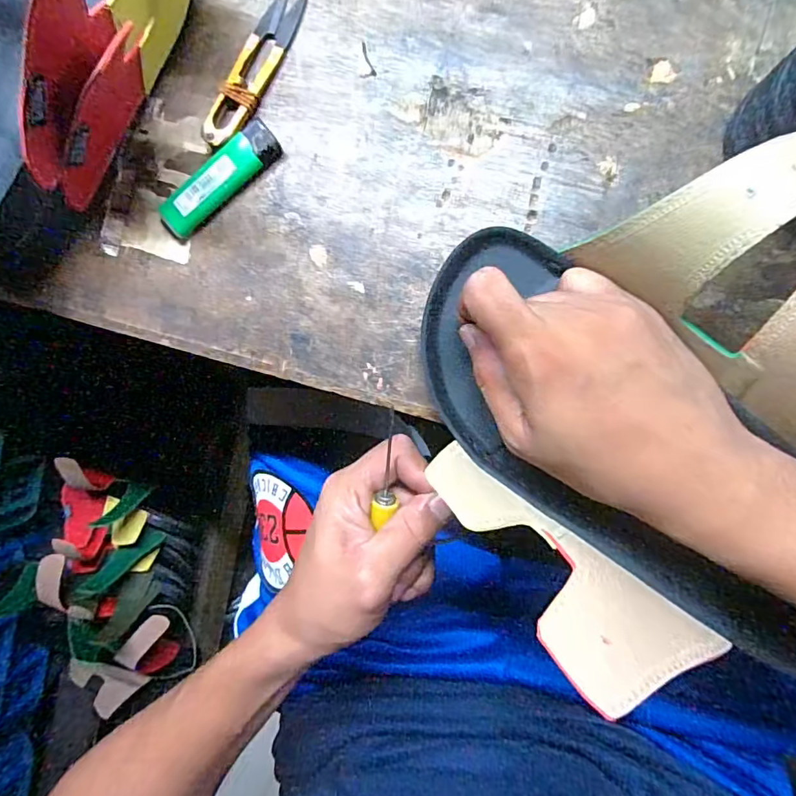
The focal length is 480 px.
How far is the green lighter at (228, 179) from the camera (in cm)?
28.5
